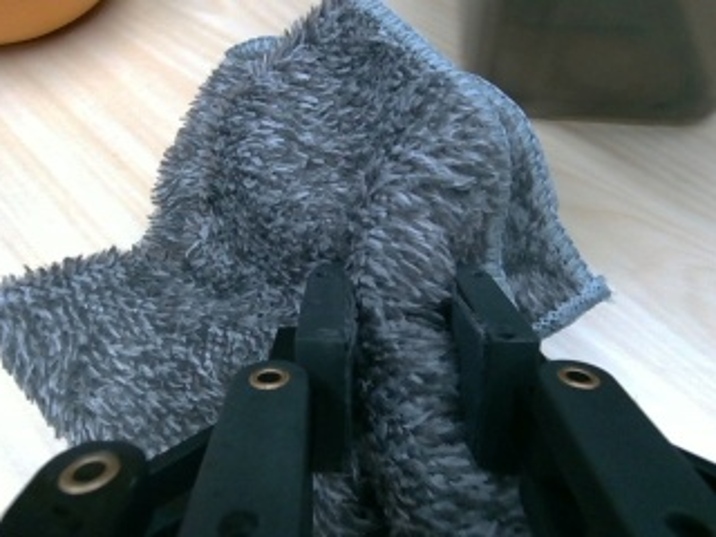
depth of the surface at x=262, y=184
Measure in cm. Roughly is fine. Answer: 12 cm
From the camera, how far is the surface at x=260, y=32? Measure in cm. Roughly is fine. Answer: 27 cm
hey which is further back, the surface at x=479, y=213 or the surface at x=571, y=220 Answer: the surface at x=571, y=220
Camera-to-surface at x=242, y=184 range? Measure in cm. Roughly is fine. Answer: 13 cm
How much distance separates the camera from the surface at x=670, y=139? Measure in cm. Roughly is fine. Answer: 23 cm
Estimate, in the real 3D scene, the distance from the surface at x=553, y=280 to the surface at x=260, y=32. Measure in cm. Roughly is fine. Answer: 23 cm
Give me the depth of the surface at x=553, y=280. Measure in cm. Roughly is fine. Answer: 12 cm
